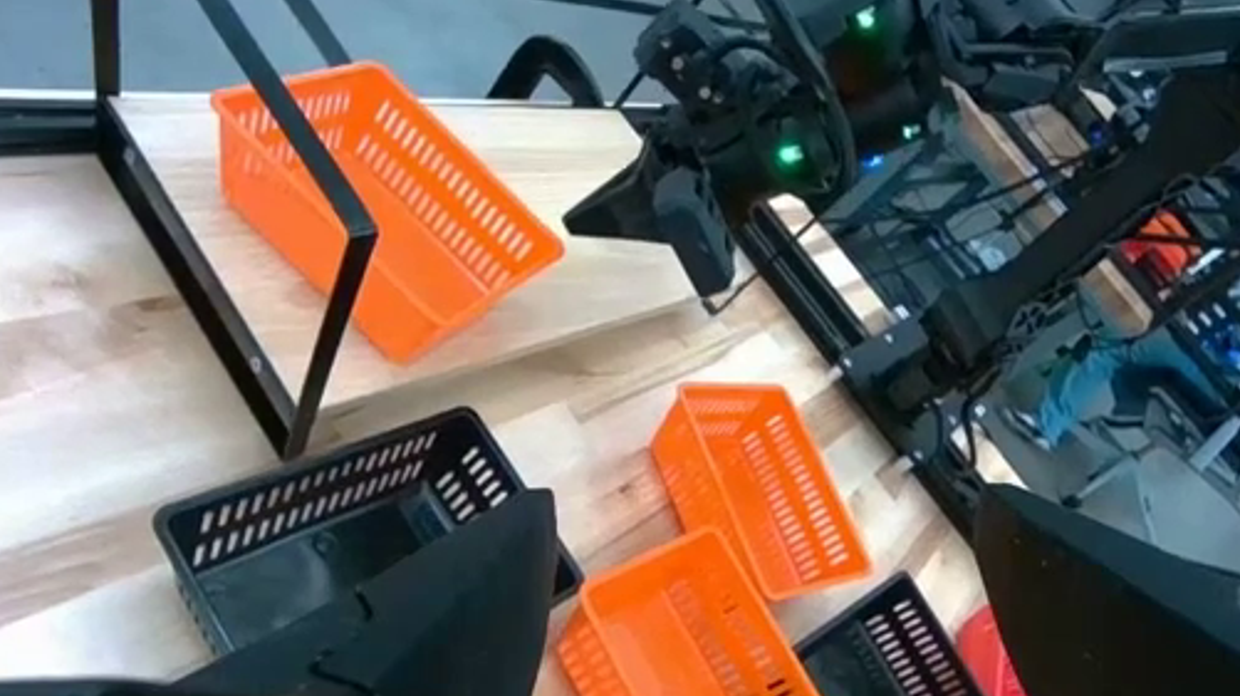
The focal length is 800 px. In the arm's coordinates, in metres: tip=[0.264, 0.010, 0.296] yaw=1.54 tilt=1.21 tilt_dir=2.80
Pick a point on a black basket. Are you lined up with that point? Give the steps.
Black basket: pixel (280, 538)
Spot straight below the gripper: below the picture
Gap right in the picture ≈ -0.014 m
Gap up in the picture ≈ 0.138 m
Picture right, in the arm's axes = (cos(yaw), sin(yaw)) = (cos(1.54), sin(1.54)) = (0.031, 1.000)
Picture up, in the arm's axes = (-sin(yaw), cos(yaw)) = (-1.000, 0.031)
Move = gap right × picture right + gap up × picture up = -0.014 × (0.031, 1.000) + 0.138 × (-1.000, 0.031) = (-0.138, -0.010) m
Goal = tip + move = (0.264, 0.010) + (-0.138, -0.010) = (0.126, 0.000) m
Distance to move = √((-0.138)² + (-0.010)²) = 0.138 m
Lined up (within 0.02 m)? 0.138 ≥ 0.02, so no
